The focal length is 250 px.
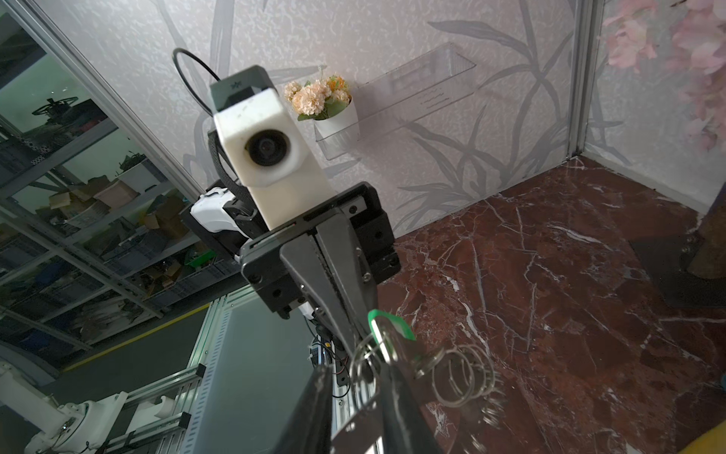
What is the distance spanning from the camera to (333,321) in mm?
123

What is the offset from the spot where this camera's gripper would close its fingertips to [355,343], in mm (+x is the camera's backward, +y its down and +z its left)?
(-19, -3, 0)

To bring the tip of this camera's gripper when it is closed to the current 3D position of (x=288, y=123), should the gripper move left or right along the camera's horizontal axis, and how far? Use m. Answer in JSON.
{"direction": "left", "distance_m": 0.030}

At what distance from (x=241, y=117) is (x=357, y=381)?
122 millimetres

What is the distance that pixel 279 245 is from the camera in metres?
0.16

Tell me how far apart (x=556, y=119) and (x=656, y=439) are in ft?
2.22

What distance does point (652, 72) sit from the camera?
0.51m

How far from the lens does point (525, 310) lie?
1.662 ft

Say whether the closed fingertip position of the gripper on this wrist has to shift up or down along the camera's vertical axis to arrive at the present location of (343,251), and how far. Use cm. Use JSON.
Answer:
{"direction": "up", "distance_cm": 3.9}

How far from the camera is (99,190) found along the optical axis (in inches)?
75.85

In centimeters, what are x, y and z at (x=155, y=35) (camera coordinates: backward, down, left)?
(-51.0, -36.0, 39.9)

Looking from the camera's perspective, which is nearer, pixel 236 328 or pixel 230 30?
pixel 230 30

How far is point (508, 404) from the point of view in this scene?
1.385ft

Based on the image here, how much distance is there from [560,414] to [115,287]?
318.4 cm

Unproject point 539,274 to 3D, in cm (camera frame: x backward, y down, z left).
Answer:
(-54.0, 9.0, -39.2)

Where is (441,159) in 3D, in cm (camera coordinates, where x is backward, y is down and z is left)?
(-74.4, -18.8, -25.2)

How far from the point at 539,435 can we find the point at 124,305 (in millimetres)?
3443

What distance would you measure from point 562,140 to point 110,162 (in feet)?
9.59

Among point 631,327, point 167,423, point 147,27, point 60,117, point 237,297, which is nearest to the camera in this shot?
point 631,327

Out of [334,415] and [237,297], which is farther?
[237,297]

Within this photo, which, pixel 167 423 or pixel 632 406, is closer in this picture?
pixel 632 406

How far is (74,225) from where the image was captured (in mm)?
1949

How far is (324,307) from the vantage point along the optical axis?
0.13m

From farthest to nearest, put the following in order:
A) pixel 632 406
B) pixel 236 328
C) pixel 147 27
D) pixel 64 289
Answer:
pixel 64 289
pixel 236 328
pixel 147 27
pixel 632 406

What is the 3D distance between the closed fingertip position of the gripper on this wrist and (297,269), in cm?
6.4

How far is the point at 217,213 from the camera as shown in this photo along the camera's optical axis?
14.19 inches

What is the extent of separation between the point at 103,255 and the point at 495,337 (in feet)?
9.99
